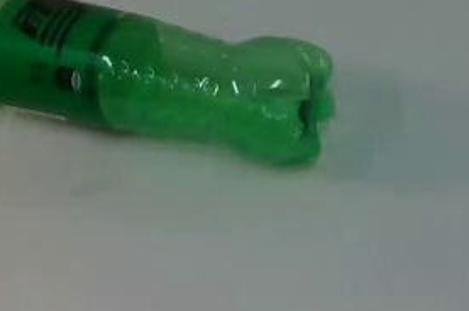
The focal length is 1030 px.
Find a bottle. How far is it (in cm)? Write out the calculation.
Pixel: (90, 65)
Endpoints: (86, 124), (107, 9)
Size in pixels = √((107 − 86)² + (124 − 9)²) = 117 px
Physical size ≈ 5.5 cm
Depth = focal length × physical size ÷ size in pixels = 1030 × 5.5 ÷ 117 = 48.4 cm
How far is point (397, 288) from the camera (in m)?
0.446
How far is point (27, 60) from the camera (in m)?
0.474
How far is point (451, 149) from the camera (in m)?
0.495
